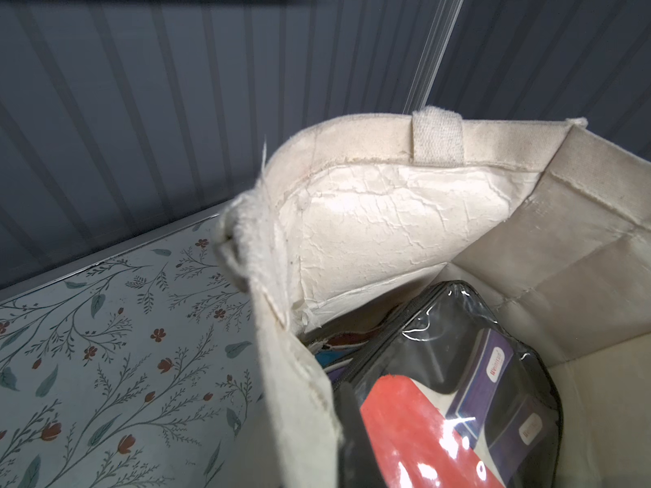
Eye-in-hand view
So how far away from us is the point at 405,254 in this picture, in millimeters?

194 millimeters.

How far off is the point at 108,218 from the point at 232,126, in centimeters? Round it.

22 centimeters.

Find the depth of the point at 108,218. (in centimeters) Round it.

41 centimeters.

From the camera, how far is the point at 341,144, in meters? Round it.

0.13 meters.

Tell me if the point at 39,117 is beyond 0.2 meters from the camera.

Yes.

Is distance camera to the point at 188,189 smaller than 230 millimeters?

No.

